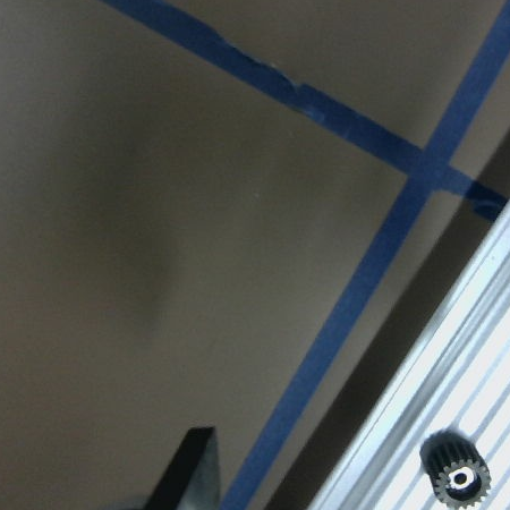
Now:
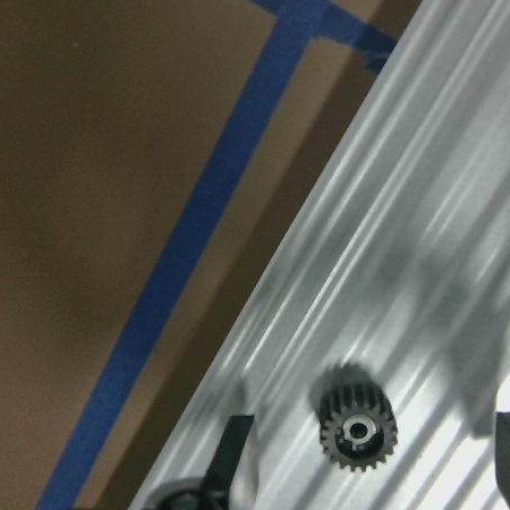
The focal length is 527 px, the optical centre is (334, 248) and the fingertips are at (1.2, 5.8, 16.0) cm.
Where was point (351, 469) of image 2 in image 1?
[456, 508]
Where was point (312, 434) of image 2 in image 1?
[420, 480]
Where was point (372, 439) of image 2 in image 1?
[471, 484]
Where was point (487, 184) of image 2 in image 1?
out of view
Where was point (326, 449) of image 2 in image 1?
[438, 493]
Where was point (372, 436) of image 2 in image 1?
[471, 483]
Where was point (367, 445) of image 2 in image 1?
[467, 489]
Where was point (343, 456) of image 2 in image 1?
[451, 498]
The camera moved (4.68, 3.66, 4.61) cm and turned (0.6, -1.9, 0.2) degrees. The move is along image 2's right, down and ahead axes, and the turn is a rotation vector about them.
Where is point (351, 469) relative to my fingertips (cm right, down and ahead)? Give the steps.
In image 1: (456, 508)
Lens distortion: small
Corrected for the turn = (456, 508) rotated by (-0.6, 1.9, -0.2) degrees = (476, 517)
Disparity in x = 476 - 351 = 125 px
Pixels from centre = 476 - 334 = 142 px
Depth = (focal length * move right - pixels from centre * move ahead) / disparity = (527 * 4.68 - 142 * 4.61) / 125 = (2466.36 - 654.62) / 125 = 1811.74 / 125 = 14.5 cm
Right of the camera = (x - centre x) * depth / focal length = (351 - 334) * 14.5 / 527 = 0.5 cm
Down from the camera = (y - centre y) * depth / focal length = (469 - 248) * 14.5 / 527 = 6.1 cm
From the fingertips = (right, down, depth) - fingertips = (0.5, 6.1, 14.5) - (1.2, 5.8, 16.0) = (-0.7, 0.3, -1.5) cm
Would the fingertips close on that exact spot? yes
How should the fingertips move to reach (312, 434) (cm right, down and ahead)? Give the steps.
In image 1: (420, 480)
Lens distortion: small
Corrected for the turn = (420, 480) rotated by (-0.6, 1.9, -0.2) degrees = (439, 488)
Disparity in x = 439 - 312 = 127 px
Pixels from centre = 439 - 334 = 105 px
Depth = (focal length * move right - pixels from centre * move ahead) / disparity = (527 * 4.68 - 105 * 4.61) / 127 = (2466.36 - 484.05) / 127 = 1982.31 / 127 = 15.6 cm
Right of the camera = (x - centre x) * depth / focal length = (312 - 334) * 15.6 / 527 = -0.7 cm
Down from the camera = (y - centre y) * depth / focal length = (434 - 248) * 15.6 / 527 = 5.5 cm
From the fingertips = (right, down, depth) - fingertips = (-0.7, 5.5, 15.6) - (1.2, 5.8, 16.0) = (-1.9, -0.3, -0.4) cm
Would the fingertips close on that exact spot? yes
